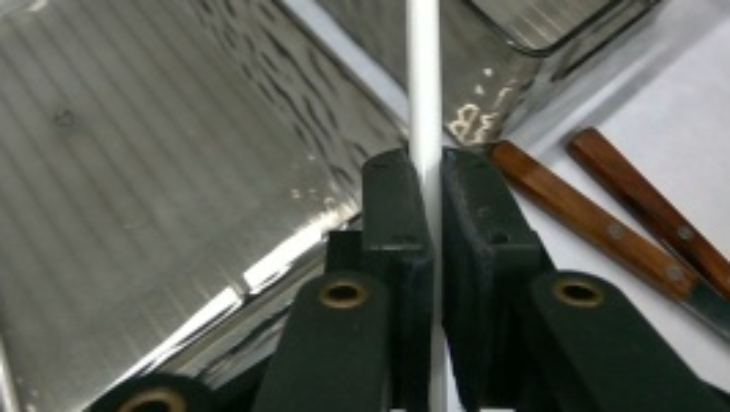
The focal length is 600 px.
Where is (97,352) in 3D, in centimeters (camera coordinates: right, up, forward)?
(-9.5, -5.2, 21.8)

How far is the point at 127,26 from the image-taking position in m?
0.274

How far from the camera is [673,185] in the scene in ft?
0.891

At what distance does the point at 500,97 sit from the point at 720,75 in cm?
15.7

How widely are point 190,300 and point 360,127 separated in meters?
0.094

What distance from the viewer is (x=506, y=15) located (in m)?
0.301

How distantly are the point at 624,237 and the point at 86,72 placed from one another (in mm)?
243

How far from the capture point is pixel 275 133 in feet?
0.852

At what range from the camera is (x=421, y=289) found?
75 millimetres

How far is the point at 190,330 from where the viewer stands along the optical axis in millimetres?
225

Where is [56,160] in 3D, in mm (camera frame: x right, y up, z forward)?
(-127, 19, 245)

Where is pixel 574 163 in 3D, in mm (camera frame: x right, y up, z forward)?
(97, 20, 271)

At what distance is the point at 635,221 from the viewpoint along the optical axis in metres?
0.262

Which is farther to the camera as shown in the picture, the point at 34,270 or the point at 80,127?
the point at 80,127

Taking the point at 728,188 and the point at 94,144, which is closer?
the point at 94,144

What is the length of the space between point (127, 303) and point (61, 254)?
0.033m

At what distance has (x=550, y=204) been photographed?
252 mm

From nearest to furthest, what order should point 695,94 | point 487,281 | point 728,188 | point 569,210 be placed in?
point 487,281 < point 569,210 < point 728,188 < point 695,94

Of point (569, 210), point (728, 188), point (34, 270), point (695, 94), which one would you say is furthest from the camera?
point (695, 94)

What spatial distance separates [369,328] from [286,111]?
197 mm

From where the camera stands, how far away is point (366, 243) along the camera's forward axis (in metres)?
0.076

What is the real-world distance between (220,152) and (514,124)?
12.8 cm

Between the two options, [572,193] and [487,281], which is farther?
[572,193]
